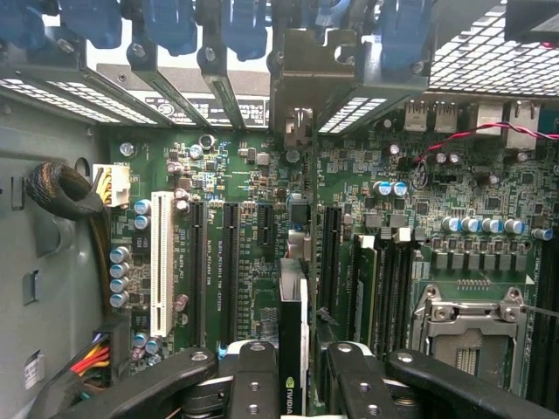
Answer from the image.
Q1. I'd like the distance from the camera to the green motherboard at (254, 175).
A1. around 211 millimeters

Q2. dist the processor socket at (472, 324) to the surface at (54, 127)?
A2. around 263 millimeters

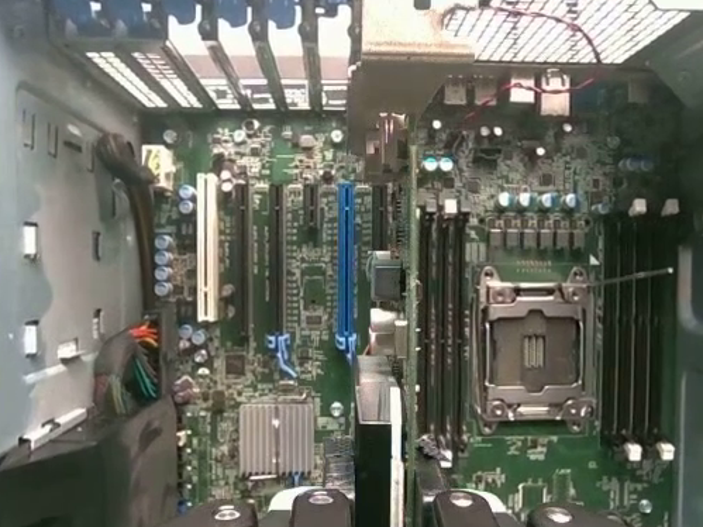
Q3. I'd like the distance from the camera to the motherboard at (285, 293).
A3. around 336 millimeters

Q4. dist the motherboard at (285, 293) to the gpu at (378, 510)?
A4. around 227 millimeters

